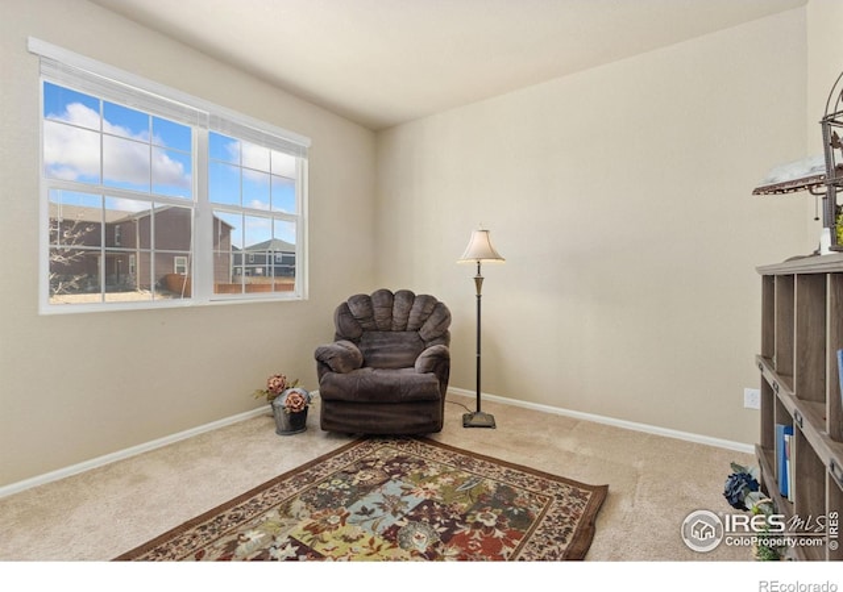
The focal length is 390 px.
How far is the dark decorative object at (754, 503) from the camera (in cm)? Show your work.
Opposite edges: (730, 462), (780, 560)
Physical size ≈ 43.3 cm
Apparent size = √((780 − 730)² + (560 − 462)²) = 110 px
Depth = focal length × physical size ÷ apparent size = 390 × 43.3 ÷ 110 = 153.5 cm
